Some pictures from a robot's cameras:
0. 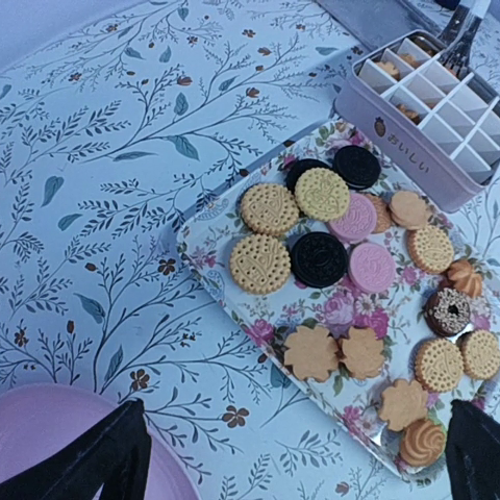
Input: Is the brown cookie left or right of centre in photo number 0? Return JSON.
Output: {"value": "right"}
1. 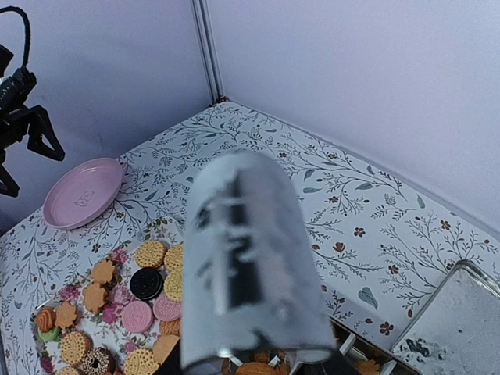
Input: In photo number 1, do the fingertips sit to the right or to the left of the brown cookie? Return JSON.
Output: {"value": "right"}
